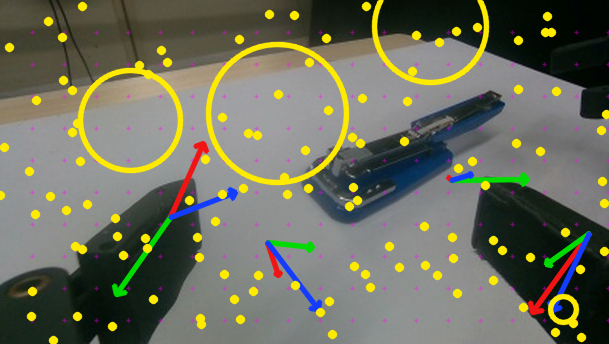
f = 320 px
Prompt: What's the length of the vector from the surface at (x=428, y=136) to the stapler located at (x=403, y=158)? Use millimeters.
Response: about 34 mm

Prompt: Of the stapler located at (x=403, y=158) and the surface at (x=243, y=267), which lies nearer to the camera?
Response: the surface at (x=243, y=267)

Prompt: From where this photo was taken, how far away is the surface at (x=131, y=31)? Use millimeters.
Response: about 1239 mm

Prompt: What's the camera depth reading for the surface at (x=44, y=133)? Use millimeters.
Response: about 262 mm

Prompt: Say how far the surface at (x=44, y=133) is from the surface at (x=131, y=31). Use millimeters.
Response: about 1202 mm

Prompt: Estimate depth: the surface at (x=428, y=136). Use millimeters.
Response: about 259 mm

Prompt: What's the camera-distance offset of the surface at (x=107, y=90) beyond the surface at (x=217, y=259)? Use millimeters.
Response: about 181 mm

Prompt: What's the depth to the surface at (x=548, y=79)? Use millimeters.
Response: about 455 mm

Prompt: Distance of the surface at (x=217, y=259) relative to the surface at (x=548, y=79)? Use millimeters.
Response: about 517 mm

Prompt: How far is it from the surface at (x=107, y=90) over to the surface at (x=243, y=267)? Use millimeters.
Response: about 308 mm

